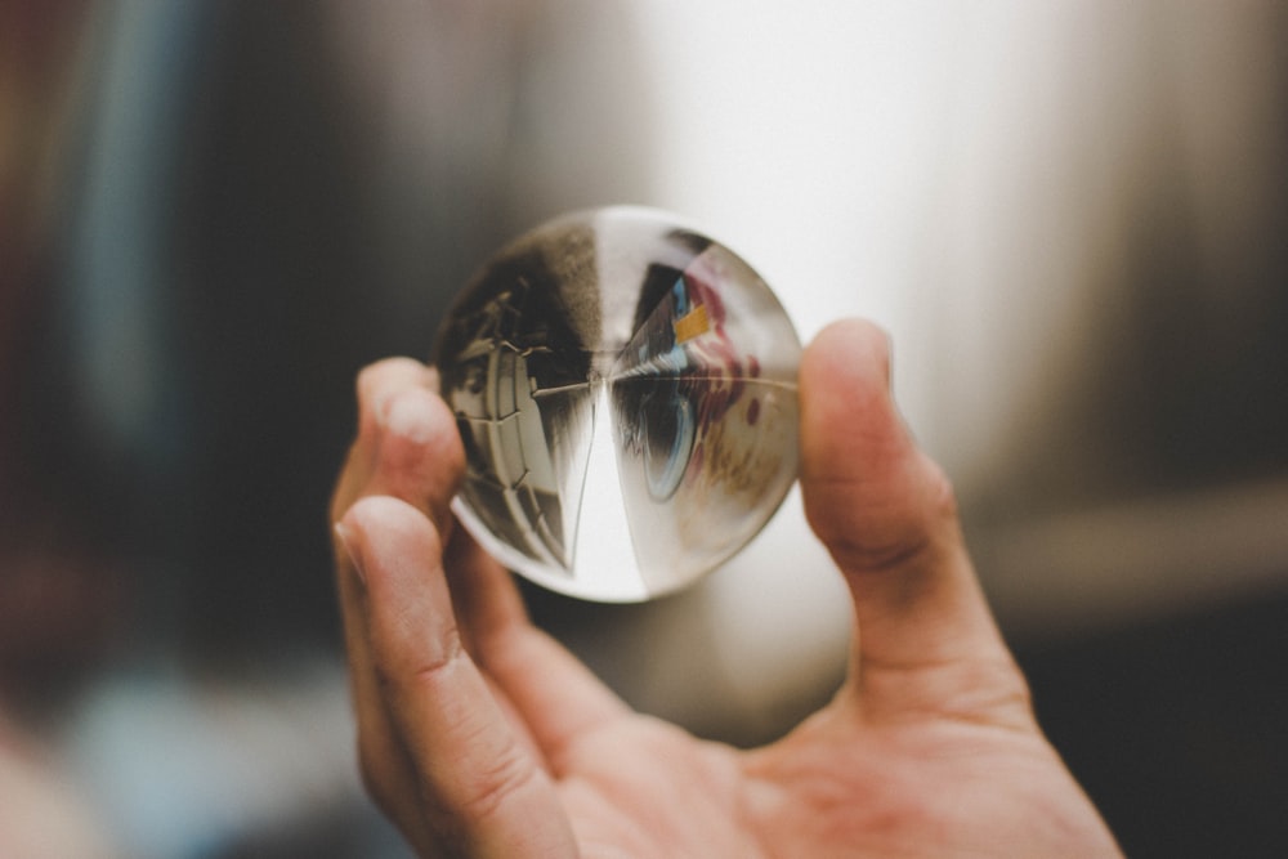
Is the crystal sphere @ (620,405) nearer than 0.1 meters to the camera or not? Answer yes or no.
No.
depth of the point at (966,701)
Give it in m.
0.199
